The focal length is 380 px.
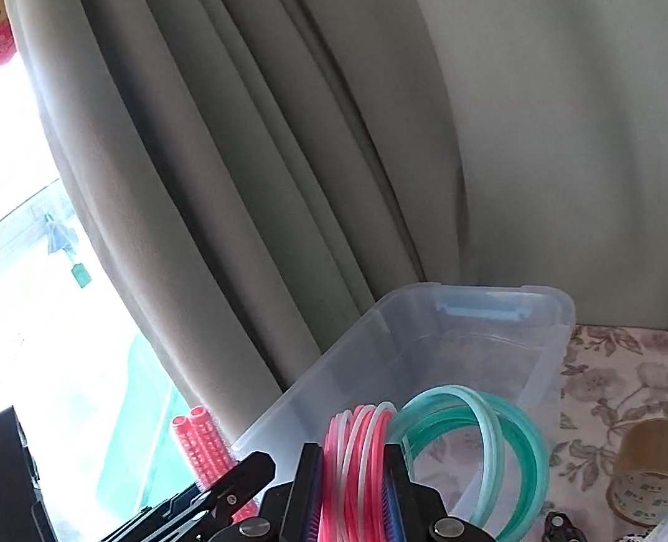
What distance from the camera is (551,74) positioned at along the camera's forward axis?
289 mm

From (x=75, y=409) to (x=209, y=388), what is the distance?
114.4 centimetres

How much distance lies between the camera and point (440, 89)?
385mm

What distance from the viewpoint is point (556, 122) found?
12.38 inches

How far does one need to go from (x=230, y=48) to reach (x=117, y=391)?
1243 millimetres

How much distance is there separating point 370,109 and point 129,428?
1160 mm

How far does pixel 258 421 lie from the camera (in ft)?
1.001

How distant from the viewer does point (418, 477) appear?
1.185ft

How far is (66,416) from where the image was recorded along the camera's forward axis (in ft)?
3.394

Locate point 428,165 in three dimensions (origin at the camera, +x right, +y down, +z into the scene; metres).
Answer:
(0.112, -0.133, 0.452)

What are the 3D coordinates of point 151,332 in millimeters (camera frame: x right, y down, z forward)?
(-167, 50, 321)

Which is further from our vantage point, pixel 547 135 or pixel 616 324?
pixel 616 324

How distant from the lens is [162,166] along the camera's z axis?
1.012 ft

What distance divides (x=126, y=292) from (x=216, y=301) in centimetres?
8.7

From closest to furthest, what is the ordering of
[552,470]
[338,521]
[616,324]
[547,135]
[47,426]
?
[338,521] < [552,470] < [547,135] < [616,324] < [47,426]

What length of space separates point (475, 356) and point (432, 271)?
0.184m

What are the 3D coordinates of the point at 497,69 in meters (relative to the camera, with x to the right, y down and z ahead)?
(0.152, -0.206, 0.315)

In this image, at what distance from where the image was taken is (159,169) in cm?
31.0

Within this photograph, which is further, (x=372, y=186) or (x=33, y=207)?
(x=33, y=207)

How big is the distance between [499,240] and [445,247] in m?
0.078

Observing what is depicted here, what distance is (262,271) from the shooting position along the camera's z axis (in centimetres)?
35.0

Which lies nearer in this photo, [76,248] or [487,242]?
[487,242]

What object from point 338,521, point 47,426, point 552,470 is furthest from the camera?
point 47,426
